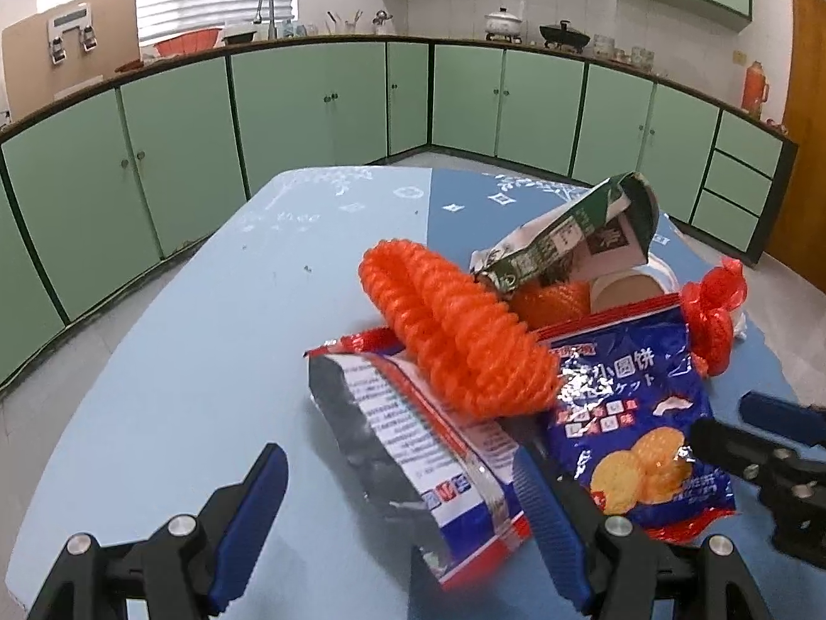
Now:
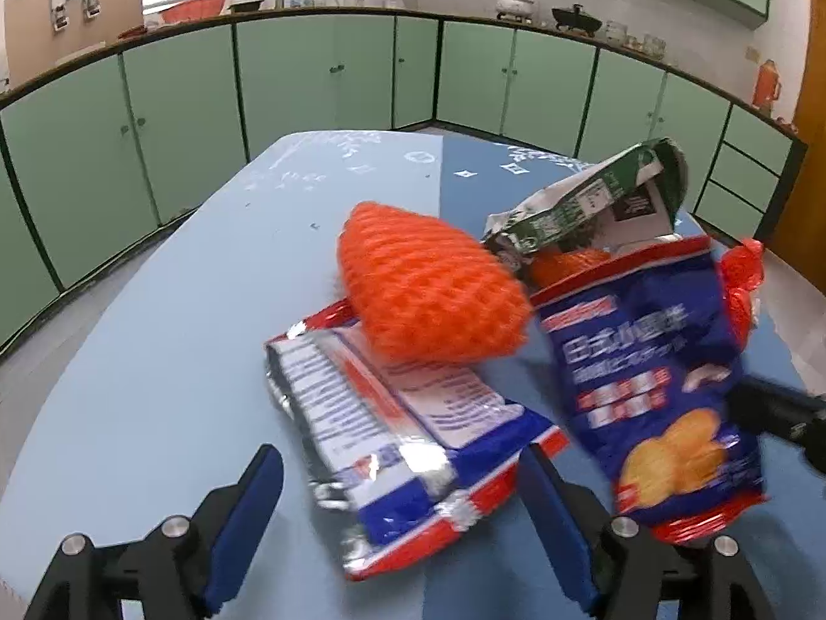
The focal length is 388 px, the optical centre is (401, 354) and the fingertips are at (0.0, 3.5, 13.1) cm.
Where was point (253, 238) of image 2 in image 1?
[251, 282]
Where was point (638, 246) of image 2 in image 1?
[614, 277]
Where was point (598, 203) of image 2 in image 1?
[571, 240]
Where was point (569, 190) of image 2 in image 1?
[543, 228]
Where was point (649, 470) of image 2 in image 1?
[617, 481]
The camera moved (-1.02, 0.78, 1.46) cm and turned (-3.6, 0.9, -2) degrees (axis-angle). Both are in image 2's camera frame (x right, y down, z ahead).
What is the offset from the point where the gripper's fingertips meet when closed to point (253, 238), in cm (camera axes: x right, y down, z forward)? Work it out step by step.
Match in image 1: (251, 282)
Lens distortion: too large to triangulate
Depth ≈ 27.1 cm
Right of the camera ≈ -11.3 cm
Down from the camera ≈ -8.8 cm
Offset = (right, down, depth) - fingertips = (-11.3, -8.8, 27.1) - (0.0, 3.5, 13.1) = (-11.3, -12.3, 14.0) cm
Between the fingers? no
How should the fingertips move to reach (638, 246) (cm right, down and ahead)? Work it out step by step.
Match in image 1: (614, 277)
Lens distortion: too large to triangulate
Depth ≈ 17.7 cm
Right of the camera ≈ 13.0 cm
Down from the camera ≈ -5.9 cm
Offset = (right, down, depth) - fingertips = (13.0, -5.9, 17.7) - (0.0, 3.5, 13.1) = (13.0, -9.4, 4.6) cm
Between the fingers? no
